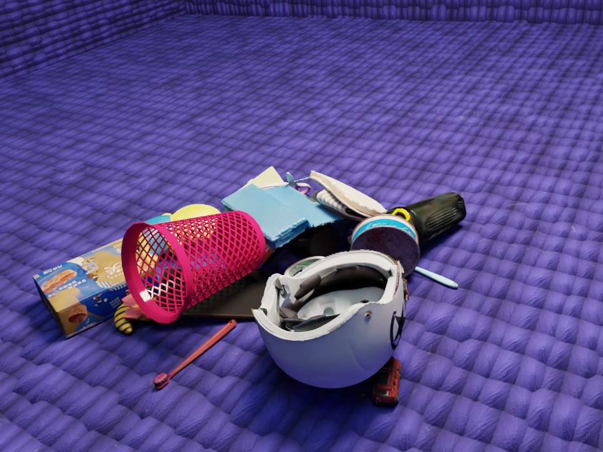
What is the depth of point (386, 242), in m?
1.080
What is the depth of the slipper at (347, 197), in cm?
122.1
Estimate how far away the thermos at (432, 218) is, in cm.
119.4
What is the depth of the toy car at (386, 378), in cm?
89.2
